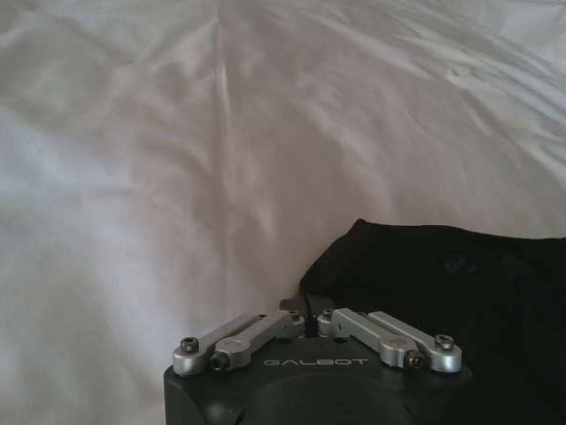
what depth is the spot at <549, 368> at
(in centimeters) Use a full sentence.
The range from the camera to the spot at <549, 368> is 21 centimeters.
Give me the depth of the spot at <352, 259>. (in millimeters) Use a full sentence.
Measured from the camera, the spot at <352, 259> is 221 millimeters away.
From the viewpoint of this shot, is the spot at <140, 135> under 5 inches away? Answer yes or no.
No.
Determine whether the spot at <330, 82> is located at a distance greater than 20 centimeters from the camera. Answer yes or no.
Yes.
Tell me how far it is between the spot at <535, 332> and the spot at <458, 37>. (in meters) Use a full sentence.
The Euclidean distance from the spot at <535, 332> to the spot at <458, 37> measures 0.71 meters.
